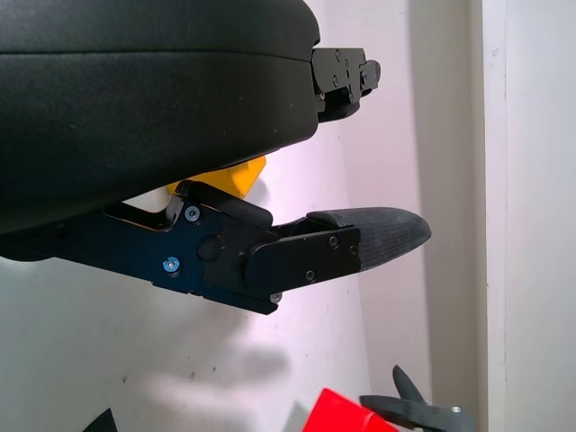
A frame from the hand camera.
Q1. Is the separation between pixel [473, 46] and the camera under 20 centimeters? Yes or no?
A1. no

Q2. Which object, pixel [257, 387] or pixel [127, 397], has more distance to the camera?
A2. My answer is pixel [257, 387].

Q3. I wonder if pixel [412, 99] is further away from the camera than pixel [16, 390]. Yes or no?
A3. yes

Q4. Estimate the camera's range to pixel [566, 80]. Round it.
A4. Estimated at 42 centimeters.

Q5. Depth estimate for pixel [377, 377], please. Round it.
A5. Depth: 62 centimeters.

